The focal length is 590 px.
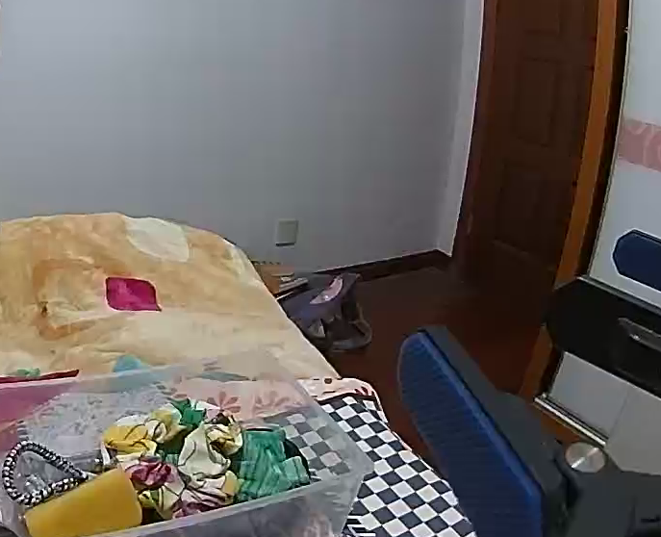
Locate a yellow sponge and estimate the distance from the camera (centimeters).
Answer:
(80, 511), 28.2 centimeters

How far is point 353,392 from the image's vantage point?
57.3 centimetres

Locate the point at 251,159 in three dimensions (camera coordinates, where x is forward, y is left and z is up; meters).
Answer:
(1.944, 0.262, 0.365)

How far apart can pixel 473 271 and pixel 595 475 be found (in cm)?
259.8

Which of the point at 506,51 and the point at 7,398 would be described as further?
the point at 506,51

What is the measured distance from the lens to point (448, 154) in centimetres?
256.4

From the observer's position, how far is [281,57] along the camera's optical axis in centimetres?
186.9

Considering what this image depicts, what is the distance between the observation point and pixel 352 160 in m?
2.224

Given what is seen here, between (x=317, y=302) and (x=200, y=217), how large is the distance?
1.644 feet

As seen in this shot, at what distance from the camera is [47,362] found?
0.710 meters

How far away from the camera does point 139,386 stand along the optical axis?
42.8cm

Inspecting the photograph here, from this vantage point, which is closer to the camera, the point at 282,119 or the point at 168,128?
the point at 168,128

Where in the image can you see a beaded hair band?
[40,470]

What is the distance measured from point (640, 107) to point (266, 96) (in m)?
1.184

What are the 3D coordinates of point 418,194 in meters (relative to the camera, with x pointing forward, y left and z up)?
(2.531, -0.382, 0.303)

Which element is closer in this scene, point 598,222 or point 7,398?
point 7,398

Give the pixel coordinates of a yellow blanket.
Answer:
(80, 293)

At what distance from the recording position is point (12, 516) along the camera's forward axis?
0.318 m

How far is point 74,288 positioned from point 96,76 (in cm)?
92.9

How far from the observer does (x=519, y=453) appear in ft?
0.284
